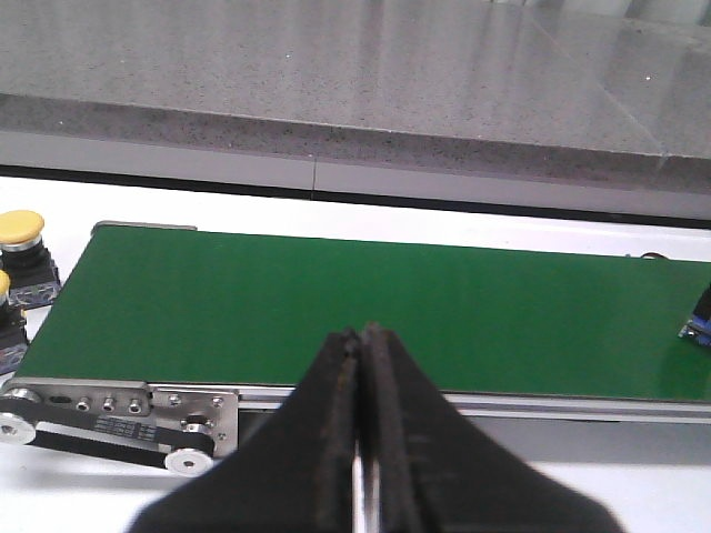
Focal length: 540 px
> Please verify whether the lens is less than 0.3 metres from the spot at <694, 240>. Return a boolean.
false
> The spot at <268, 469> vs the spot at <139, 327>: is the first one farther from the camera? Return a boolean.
false
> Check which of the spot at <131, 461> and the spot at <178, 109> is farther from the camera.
the spot at <178, 109>
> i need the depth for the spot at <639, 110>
0.687 metres
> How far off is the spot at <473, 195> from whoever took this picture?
0.626 metres
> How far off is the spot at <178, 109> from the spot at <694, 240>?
0.589 metres
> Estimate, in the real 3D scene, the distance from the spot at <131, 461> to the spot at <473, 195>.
0.442 metres
